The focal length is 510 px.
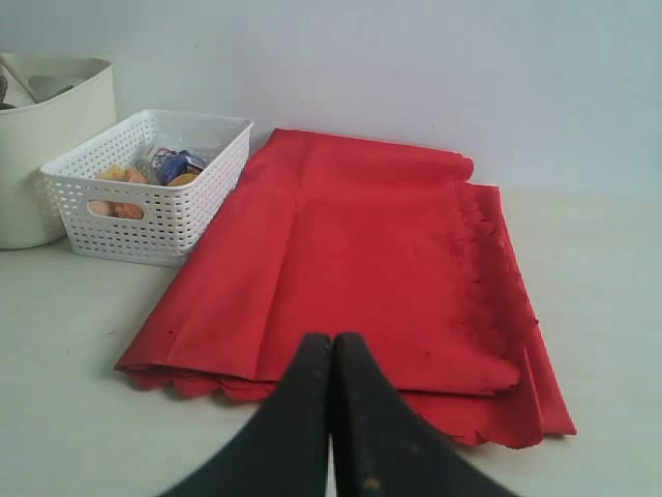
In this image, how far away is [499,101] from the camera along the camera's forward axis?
0.632 meters

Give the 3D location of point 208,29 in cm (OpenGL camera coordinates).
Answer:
(-14.6, 23.9, -61.9)

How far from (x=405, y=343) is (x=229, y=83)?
1.371 feet

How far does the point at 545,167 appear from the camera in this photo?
67.2cm

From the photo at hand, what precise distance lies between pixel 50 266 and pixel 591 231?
0.580 m

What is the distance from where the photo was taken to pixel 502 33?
23.19 inches

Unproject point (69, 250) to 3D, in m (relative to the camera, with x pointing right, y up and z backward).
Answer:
(-0.261, -0.022, -0.517)

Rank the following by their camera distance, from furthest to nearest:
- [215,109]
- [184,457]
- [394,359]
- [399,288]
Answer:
[215,109] > [399,288] > [394,359] > [184,457]

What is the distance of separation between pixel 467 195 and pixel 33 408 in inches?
19.65

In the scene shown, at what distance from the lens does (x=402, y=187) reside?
63.8cm

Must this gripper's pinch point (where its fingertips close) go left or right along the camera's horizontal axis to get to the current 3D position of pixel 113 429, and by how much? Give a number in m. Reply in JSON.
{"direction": "left", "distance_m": 0.138}

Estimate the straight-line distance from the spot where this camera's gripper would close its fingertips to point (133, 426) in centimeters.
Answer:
26.0

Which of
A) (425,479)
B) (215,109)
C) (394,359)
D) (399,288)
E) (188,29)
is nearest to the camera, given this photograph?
(425,479)

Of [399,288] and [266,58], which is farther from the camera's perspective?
[266,58]

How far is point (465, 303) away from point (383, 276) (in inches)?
3.08

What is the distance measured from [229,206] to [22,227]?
0.199 m

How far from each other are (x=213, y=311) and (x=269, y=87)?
337 mm

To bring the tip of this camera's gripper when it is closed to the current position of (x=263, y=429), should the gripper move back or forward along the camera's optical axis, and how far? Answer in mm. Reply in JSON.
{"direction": "back", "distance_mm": 43}

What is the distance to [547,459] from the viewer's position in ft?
1.078

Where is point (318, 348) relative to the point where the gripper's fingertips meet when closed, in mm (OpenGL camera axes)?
(-4, 9, 14)

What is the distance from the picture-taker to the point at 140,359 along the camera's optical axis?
14.39 inches

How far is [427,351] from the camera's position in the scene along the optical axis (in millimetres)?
393

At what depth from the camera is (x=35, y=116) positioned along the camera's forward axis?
46.8 cm

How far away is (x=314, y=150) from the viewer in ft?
2.132

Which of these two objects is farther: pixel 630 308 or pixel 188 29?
pixel 188 29

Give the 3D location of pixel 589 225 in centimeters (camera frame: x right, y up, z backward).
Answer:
(30.8, 0.4, -60.9)

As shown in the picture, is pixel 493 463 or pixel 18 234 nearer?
pixel 493 463
